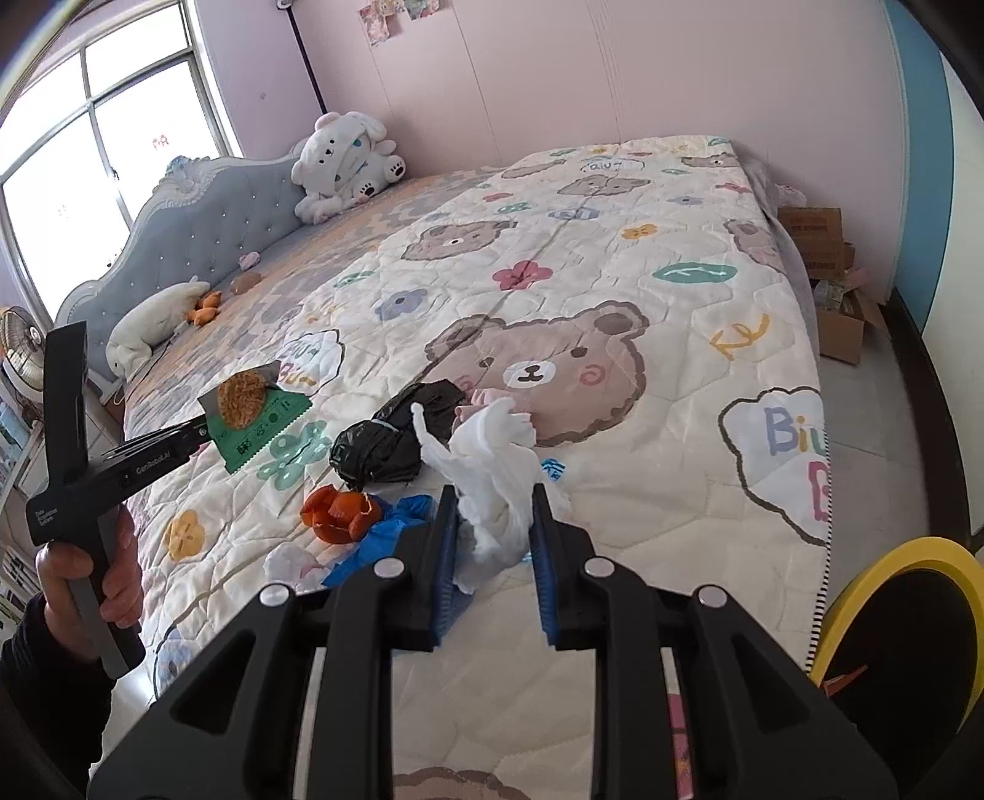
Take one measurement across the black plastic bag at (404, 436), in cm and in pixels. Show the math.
Real size: about 12.4 cm
Endpoints: (342, 479), (465, 395)
Size in pixels = sqrt((465 - 342)^2 + (479 - 395)^2) = 149 px
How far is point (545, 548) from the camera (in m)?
0.087
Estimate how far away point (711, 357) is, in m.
0.290
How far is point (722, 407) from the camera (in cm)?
25.1
